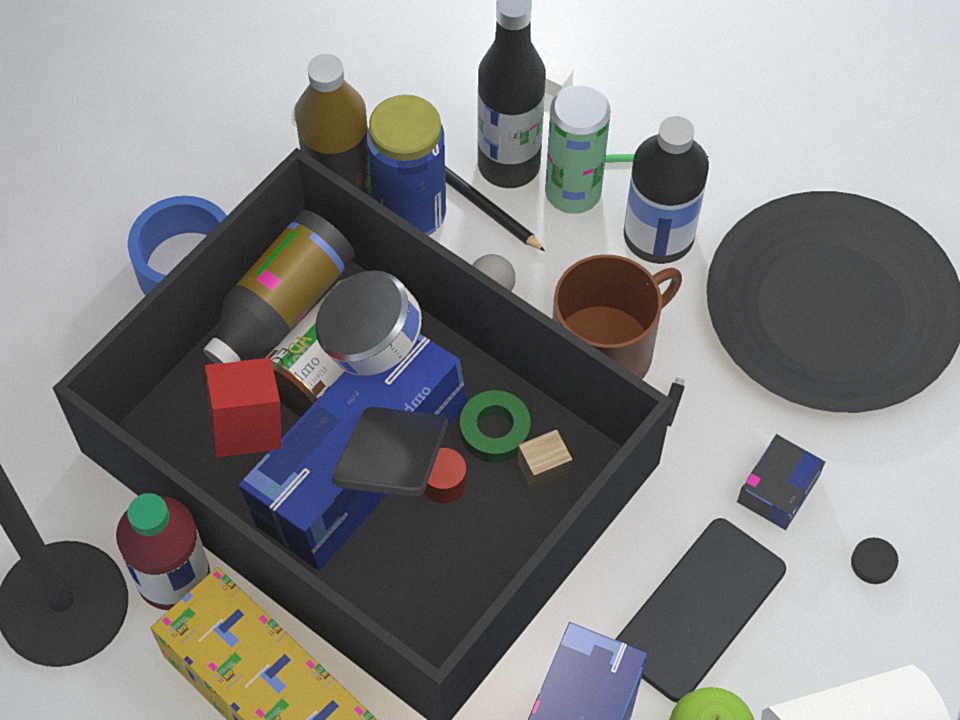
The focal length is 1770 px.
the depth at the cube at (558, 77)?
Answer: 1.70 m
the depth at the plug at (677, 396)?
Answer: 1.55 m
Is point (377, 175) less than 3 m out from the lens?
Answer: Yes
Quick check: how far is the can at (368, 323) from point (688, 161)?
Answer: 0.31 m
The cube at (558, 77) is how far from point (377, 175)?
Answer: 0.24 m
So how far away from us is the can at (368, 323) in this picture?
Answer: 1.45 m
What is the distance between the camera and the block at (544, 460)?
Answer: 1.49 m
